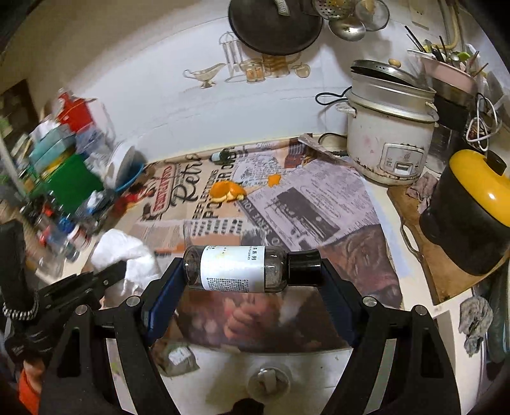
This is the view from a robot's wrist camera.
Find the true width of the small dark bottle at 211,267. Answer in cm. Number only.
2.5
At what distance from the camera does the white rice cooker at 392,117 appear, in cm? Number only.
28.5
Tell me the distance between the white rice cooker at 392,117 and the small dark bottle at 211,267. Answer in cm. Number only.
42.2
